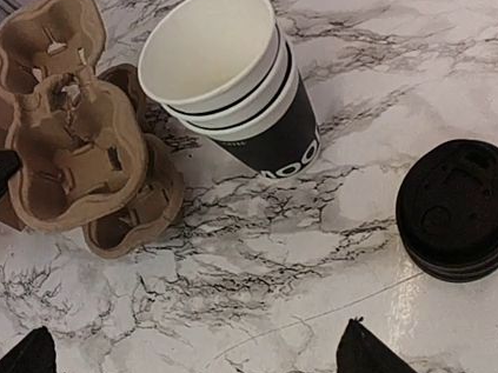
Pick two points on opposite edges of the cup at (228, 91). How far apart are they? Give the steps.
Real span ≈ 7.7 cm
Opposite edges: (176, 116), (295, 61)
Span in the image = √((295 − 176)² + (116 − 61)²) = 131 px
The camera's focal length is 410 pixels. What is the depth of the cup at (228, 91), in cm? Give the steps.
Distance from the camera = focal length × real span ÷ span in the image = 410 × 7.7 ÷ 131 = 24.1 cm
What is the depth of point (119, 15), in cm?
57.6
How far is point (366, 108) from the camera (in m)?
0.310
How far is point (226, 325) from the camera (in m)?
0.289
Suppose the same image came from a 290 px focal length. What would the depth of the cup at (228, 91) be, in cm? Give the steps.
Distance from the camera = focal length × real span ÷ span in the image = 290 × 7.7 ÷ 131 = 17.0 cm
